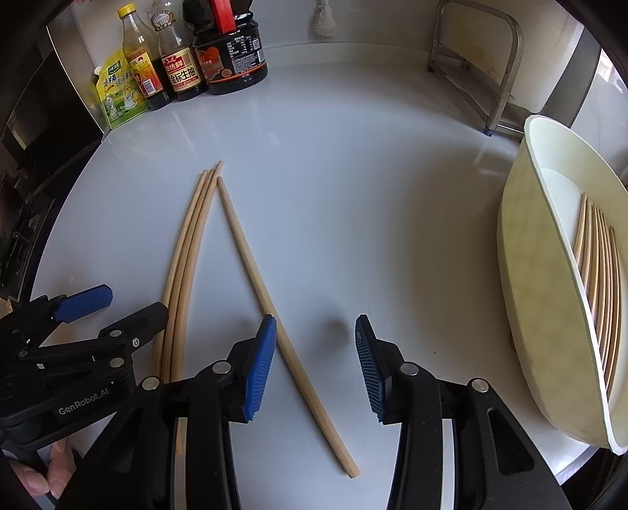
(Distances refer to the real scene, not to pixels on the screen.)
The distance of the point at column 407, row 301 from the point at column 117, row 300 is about 0.225 m.
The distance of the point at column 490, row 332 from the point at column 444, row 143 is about 0.185 m.
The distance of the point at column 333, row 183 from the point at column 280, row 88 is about 0.210 m.
